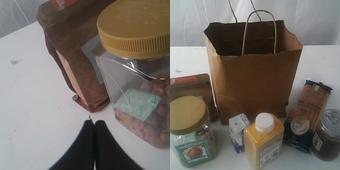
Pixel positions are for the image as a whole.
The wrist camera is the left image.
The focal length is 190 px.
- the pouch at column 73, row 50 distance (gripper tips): 14.4 cm
